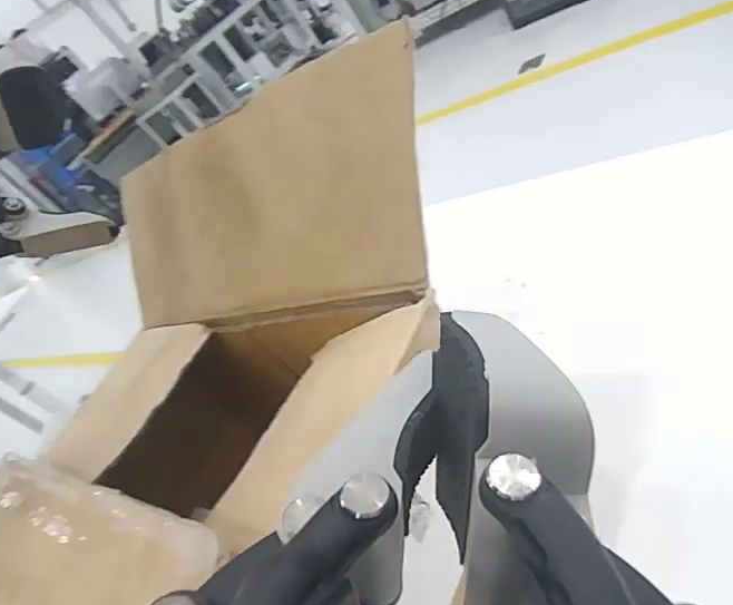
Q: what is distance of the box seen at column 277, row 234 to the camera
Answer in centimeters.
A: about 30.6 centimeters
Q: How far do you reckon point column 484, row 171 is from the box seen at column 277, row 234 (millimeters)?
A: about 1782 millimeters
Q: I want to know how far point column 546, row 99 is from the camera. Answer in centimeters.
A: about 204.3 centimeters
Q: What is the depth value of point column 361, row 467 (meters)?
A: about 0.093 meters
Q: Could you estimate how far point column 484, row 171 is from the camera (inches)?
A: about 77.5 inches
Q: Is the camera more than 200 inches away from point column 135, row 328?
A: no
